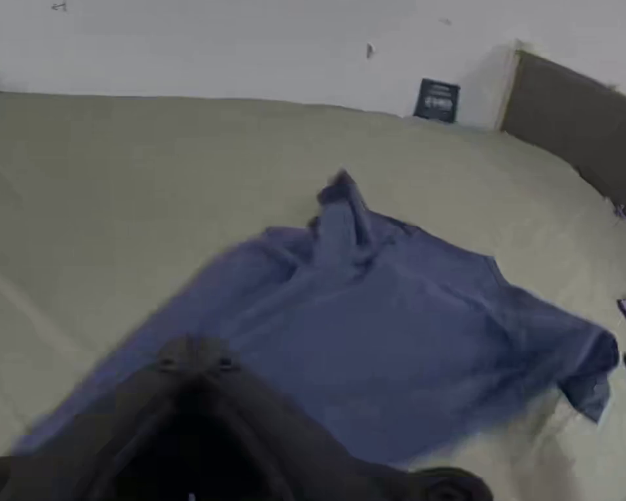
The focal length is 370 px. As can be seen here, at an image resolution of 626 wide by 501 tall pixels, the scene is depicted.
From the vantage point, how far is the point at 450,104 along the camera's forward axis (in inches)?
49.93

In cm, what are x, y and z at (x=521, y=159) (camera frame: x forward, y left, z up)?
(100.1, -63.7, 23.0)

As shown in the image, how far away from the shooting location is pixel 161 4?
815mm

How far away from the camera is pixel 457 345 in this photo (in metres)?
0.410

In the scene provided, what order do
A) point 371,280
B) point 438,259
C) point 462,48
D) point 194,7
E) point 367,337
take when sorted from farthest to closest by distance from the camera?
point 462,48 > point 194,7 > point 438,259 > point 371,280 > point 367,337

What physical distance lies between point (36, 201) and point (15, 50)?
0.790 metres

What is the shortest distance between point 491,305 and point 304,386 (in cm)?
28.5

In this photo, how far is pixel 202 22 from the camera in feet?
2.899

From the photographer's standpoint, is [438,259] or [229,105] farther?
[229,105]

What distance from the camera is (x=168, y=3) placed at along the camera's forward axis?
0.819 meters

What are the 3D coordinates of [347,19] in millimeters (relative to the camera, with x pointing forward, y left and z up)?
(992, -146, 682)

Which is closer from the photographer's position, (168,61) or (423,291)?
(423,291)

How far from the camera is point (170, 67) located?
0.937 m

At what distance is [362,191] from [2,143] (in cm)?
71.3

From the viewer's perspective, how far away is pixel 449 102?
1.261m

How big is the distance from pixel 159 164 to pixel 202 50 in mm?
555

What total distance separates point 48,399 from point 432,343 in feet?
1.259

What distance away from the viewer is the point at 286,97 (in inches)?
43.48

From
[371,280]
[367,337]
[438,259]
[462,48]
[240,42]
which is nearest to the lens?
[367,337]

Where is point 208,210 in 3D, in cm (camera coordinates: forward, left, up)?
(51.8, 14.9, 5.7)

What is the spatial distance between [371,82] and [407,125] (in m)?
0.212

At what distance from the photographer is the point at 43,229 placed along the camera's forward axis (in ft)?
1.282
